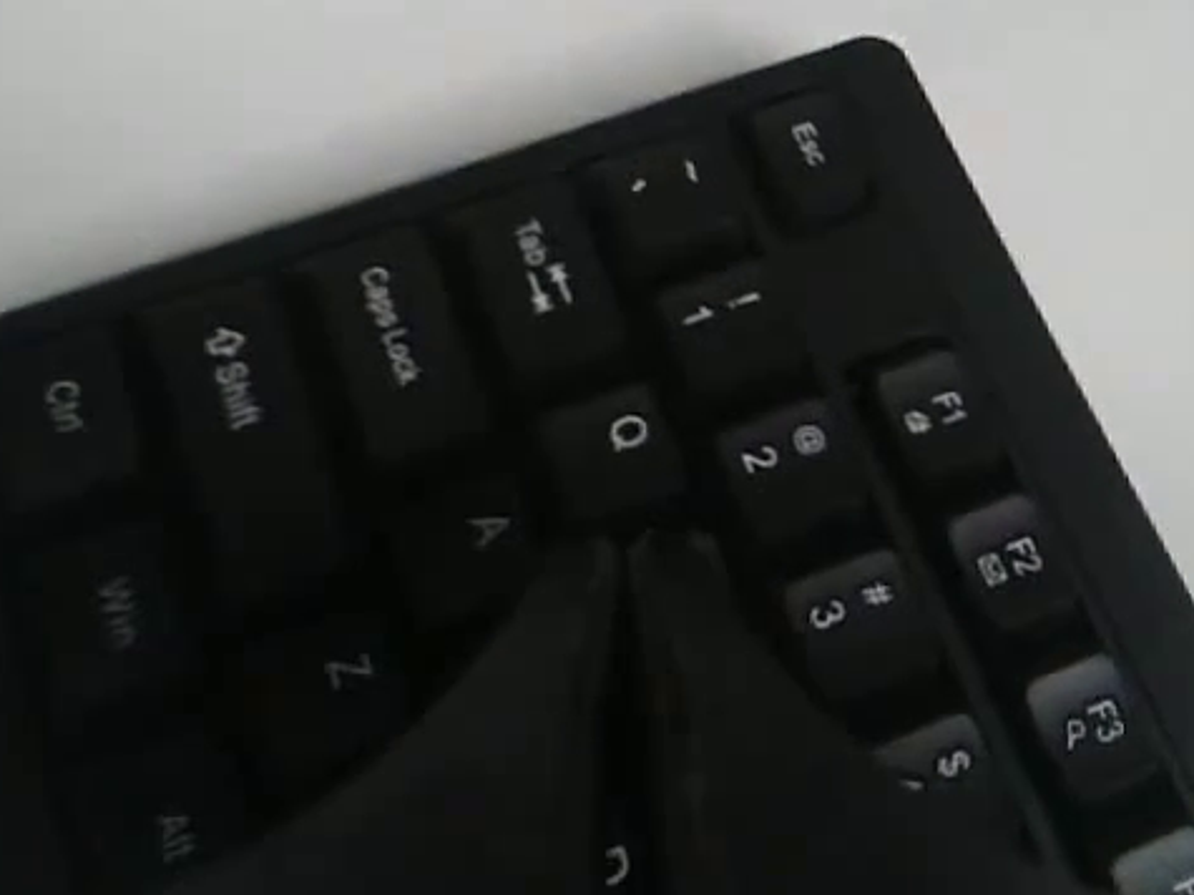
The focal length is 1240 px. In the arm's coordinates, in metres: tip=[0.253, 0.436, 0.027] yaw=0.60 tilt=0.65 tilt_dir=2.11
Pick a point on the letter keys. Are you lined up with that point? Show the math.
Letter keys: at (629, 431)
Where the gripper would land, going straight down: (595, 695)
Gap right in the picture ≈ 0.002 m
Gap up in the picture ≈ 0.030 m
Picture right, in the arm's axes = (cos(yaw), sin(yaw)) = (cos(0.60), sin(0.60)) = (0.825, 0.565)
Picture up, in the arm's axes = (-sin(yaw), cos(yaw)) = (-0.565, 0.825)
Move = gap right × picture right + gap up × picture up = 0.002 × (0.825, 0.565) + 0.030 × (-0.565, 0.825) = (-0.015, 0.026) m
Goal = tip + move = (0.253, 0.436) + (-0.015, 0.026) = (0.238, 0.462) m
Distance to move = √((-0.015)² + 0.026²) = 0.030 m
Lined up (within 0.02 m)? 0.030 ≥ 0.02, so no
